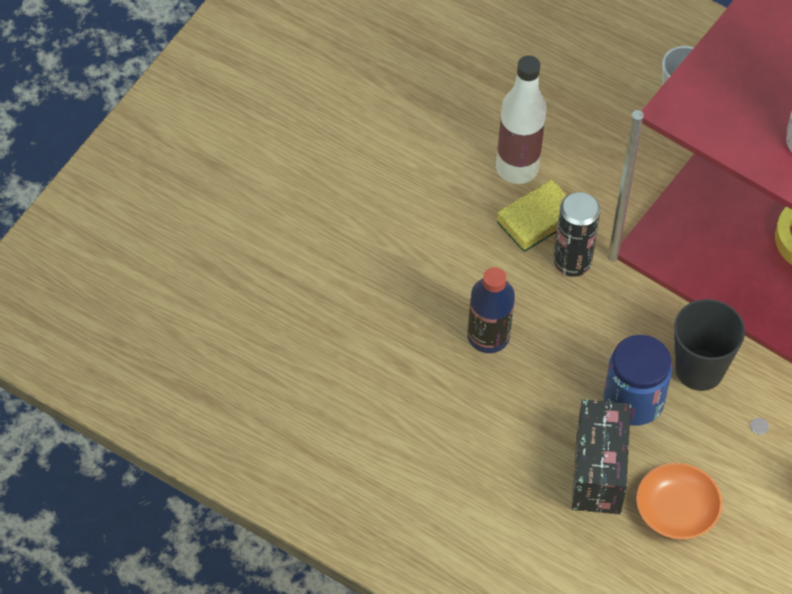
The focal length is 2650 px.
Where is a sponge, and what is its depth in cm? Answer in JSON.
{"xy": [533, 216], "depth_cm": 359.1}
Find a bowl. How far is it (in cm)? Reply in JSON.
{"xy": [679, 501], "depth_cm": 338.9}
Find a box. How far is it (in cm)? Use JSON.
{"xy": [601, 456], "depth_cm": 333.8}
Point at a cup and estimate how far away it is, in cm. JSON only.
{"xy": [706, 343], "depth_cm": 349.9}
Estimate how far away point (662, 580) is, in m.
3.332
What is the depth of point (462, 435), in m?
3.437
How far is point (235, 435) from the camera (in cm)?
342.8
